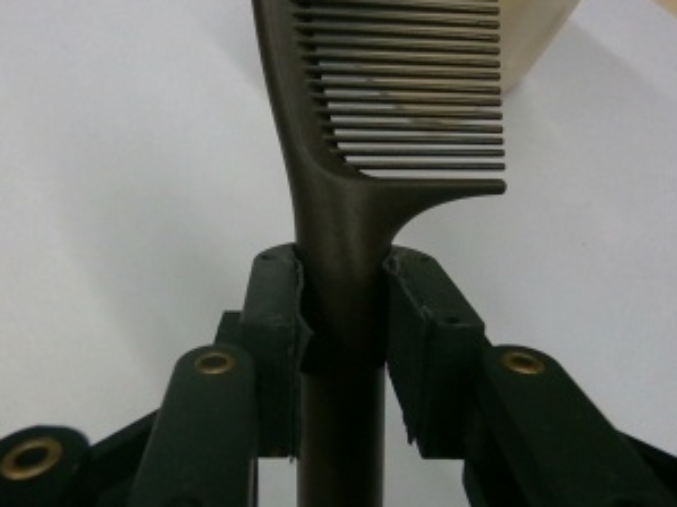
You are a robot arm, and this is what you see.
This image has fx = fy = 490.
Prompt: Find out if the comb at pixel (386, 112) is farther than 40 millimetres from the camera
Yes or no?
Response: Yes

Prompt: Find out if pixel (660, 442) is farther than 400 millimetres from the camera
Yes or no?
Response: No

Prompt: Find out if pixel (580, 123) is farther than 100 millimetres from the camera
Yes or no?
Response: Yes

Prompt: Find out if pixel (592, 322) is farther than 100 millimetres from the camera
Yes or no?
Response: Yes

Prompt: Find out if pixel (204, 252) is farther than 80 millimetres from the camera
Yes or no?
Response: Yes

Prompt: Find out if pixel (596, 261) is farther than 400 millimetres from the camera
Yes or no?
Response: No

